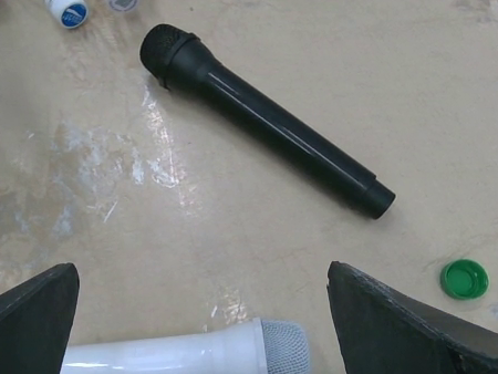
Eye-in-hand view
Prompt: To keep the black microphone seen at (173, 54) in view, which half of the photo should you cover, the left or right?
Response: Right.

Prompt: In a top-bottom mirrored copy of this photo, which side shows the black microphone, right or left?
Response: Left.

